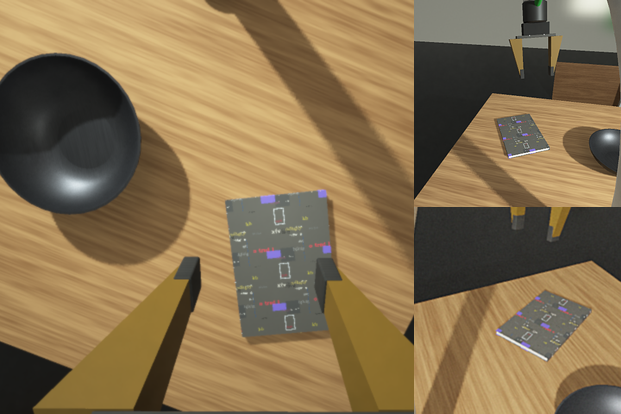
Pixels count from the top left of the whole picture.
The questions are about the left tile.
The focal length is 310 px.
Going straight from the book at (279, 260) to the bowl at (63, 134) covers 13.6 inches.
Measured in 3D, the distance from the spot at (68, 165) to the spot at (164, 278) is 8.2 inches.
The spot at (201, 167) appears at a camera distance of 17.2 inches.
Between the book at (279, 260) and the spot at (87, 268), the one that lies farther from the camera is the spot at (87, 268).
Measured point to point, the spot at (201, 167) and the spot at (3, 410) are 69.0 inches apart.
